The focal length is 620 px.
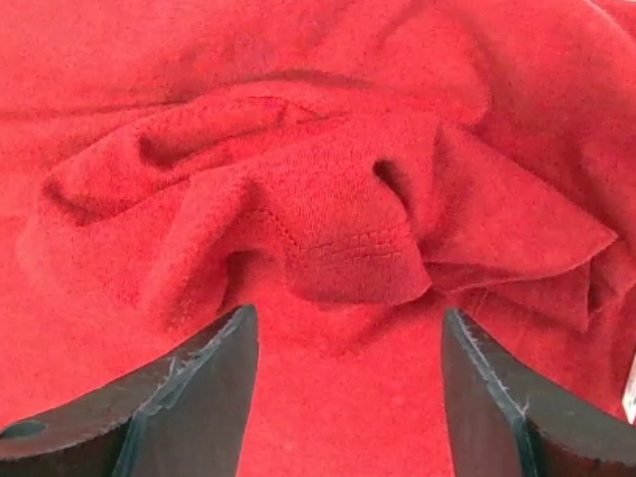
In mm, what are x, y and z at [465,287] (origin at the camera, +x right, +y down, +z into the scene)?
(50, 17, 204)

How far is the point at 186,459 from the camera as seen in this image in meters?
0.095

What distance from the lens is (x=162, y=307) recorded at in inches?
6.97

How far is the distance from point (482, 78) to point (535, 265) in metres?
0.061

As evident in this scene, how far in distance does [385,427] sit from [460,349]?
0.121m

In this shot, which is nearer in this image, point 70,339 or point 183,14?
point 183,14

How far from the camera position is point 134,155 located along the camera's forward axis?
0.609 ft

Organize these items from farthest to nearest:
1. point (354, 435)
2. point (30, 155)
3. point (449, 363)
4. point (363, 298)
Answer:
point (354, 435)
point (30, 155)
point (363, 298)
point (449, 363)

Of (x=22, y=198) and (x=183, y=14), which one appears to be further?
(x=22, y=198)

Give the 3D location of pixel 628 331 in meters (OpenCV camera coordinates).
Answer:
(0.116, 0.035, 0.219)

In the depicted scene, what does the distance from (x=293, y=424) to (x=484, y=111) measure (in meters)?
0.128

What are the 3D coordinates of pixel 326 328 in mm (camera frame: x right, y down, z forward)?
(3, 31, 215)

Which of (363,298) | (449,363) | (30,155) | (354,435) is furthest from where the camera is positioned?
(354,435)

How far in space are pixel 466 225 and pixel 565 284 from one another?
51 millimetres

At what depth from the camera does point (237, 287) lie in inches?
8.31

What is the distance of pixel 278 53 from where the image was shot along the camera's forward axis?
184 mm

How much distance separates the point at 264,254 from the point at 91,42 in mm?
83

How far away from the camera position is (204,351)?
0.371 ft

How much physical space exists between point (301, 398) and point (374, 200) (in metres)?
0.088

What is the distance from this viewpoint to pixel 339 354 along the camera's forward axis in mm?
217

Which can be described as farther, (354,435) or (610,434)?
(354,435)

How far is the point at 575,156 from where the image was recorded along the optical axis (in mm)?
188

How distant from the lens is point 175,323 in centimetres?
18.6
